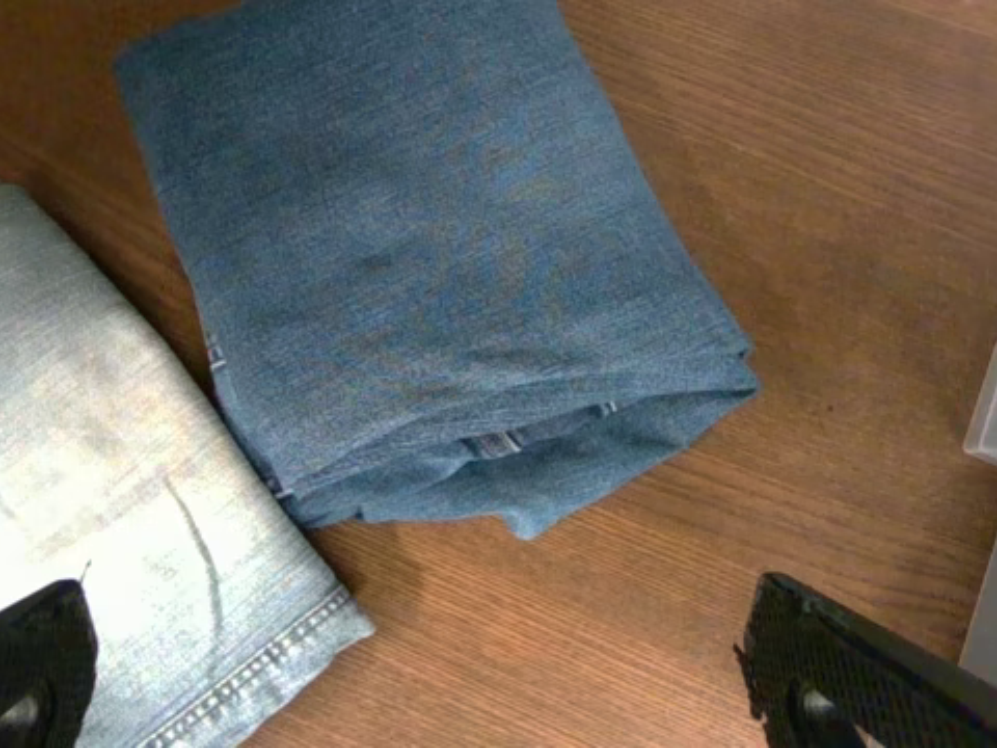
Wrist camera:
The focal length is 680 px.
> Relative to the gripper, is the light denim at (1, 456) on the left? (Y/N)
Y
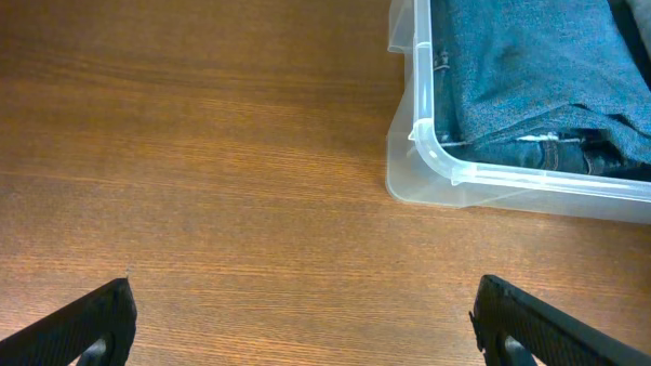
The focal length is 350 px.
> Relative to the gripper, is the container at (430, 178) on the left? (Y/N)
N
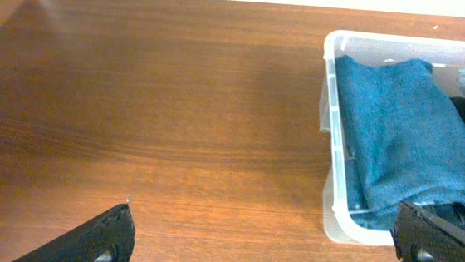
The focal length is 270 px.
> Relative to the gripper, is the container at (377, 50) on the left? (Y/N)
N
